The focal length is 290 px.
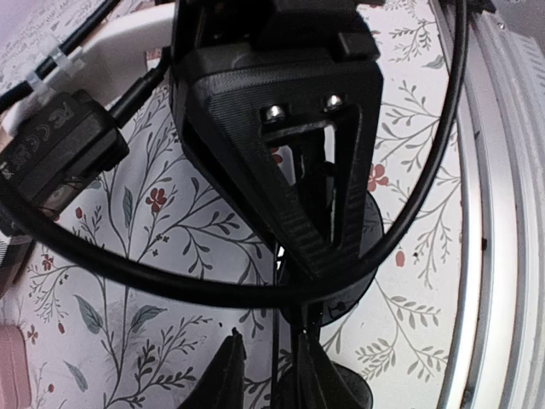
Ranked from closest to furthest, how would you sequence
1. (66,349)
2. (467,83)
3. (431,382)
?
(431,382) < (66,349) < (467,83)

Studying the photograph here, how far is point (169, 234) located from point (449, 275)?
161 mm

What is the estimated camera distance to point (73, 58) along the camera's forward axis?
6.6 cm

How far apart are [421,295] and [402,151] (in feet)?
0.280

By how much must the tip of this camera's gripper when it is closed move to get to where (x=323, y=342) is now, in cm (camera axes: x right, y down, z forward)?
(2.6, 2.0, 3.9)

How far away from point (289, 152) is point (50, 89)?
131 millimetres

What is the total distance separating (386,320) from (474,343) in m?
0.057

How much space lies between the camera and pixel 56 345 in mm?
145

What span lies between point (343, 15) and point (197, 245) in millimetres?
133

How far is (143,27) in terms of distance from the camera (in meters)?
0.074

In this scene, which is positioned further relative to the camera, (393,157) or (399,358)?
(393,157)

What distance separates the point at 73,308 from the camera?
15.4cm

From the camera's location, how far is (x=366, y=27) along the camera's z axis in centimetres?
8.3

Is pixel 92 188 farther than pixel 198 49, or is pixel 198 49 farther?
pixel 92 188

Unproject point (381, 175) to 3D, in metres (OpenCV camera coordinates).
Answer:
(0.065, -0.014, 0.160)

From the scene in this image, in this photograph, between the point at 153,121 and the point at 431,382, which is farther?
the point at 153,121

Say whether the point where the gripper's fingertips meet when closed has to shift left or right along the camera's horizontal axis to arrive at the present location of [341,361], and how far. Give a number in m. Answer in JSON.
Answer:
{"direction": "right", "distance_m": 0.036}

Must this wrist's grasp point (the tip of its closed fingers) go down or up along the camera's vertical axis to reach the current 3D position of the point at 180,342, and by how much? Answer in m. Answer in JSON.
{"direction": "down", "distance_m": 0.026}

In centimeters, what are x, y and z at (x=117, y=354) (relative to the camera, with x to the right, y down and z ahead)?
(-9.2, 9.3, 14.1)

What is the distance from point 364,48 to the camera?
0.083 meters

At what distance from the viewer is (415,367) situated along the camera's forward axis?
121mm

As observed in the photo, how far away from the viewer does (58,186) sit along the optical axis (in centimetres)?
7.6

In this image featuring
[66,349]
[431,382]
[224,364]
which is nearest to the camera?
[224,364]

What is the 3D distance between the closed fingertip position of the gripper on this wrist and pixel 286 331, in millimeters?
47

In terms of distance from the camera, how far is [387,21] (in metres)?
0.207

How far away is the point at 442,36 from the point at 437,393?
0.877 feet

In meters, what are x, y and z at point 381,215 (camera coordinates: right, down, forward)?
(0.061, 0.008, 0.151)
